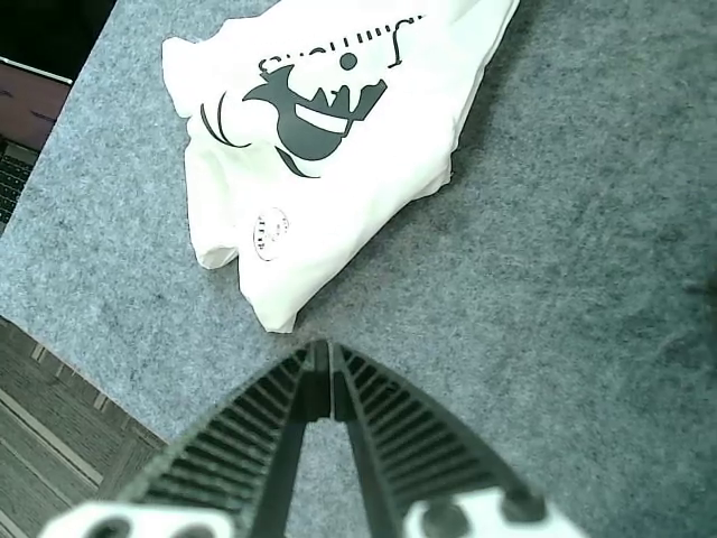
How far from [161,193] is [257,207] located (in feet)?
0.231

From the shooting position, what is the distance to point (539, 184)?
24.0cm

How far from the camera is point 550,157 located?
0.787ft

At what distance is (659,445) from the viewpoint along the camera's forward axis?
214 millimetres

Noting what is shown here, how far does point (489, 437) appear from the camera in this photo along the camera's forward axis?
22.9 cm

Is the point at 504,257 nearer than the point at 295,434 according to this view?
No

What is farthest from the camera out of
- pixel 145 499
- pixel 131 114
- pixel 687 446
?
pixel 131 114

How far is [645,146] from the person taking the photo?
0.231m

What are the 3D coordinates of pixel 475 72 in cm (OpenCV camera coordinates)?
(5.7, -8.6, 22.9)

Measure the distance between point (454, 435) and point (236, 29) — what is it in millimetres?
237

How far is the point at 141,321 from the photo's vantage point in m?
0.280

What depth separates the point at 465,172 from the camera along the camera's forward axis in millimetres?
248

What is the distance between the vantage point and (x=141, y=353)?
0.278 metres

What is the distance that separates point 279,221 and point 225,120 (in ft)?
0.187

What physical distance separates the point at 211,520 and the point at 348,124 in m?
0.192

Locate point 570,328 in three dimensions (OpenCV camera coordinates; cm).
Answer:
(9.9, 2.9, 22.8)

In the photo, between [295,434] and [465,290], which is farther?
[465,290]
